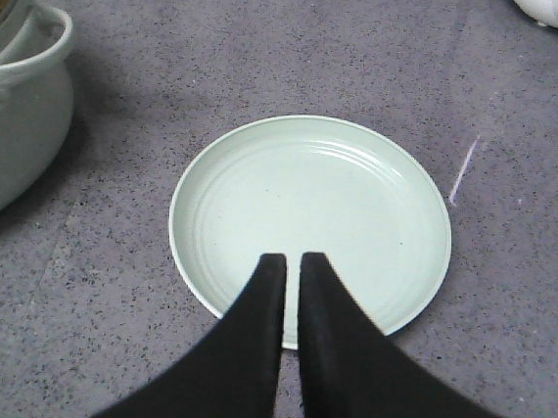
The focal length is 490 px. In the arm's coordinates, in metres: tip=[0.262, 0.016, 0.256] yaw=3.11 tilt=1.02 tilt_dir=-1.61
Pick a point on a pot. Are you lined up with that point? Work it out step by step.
Pot: at (25, 80)
Spot straight below the gripper: below the picture
Gap right in the picture ≈ -0.157 m
Gap up in the picture ≈ 0.171 m
Picture right, in the arm's axes = (cos(yaw), sin(yaw)) = (cos(3.11), sin(3.11)) = (-1.000, 0.032)
Picture up, in the arm's axes = (-sin(yaw), cos(yaw)) = (-0.032, -1.000)
Move = gap right × picture right + gap up × picture up = -0.157 × (-1.000, 0.032) + 0.171 × (-0.032, -1.000) = (0.152, -0.176) m
New position = tip + move = (0.262, 0.016) + (0.152, -0.176) = (0.414, -0.160) m
Length of the move = √(0.152² + (-0.176)²) = 0.233 m
Lined up (within 0.02 m)? 0.233 ≥ 0.02, so no
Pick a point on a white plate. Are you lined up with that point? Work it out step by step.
White plate: at (289, 185)
Spot straight below the gripper: below the picture
Gap right in the picture ≈ 0.004 m
Gap up in the picture ≈ 0.174 m
Picture right, in the arm's axes = (cos(yaw), sin(yaw)) = (cos(3.11), sin(3.11)) = (-1.000, 0.032)
Picture up, in the arm's axes = (-sin(yaw), cos(yaw)) = (-0.032, -1.000)
Move = gap right × picture right + gap up × picture up = 0.004 × (-1.000, 0.032) + 0.174 × (-0.032, -1.000) = (-0.010, -0.174) m
New position = tip + move = (0.262, 0.016) + (-0.010, -0.174) = (0.252, -0.158) m
Length of the move = √((-0.010)² + (-0.174)²) = 0.174 m
Lined up (within 0.02 m)? 0.174 ≥ 0.02, so no
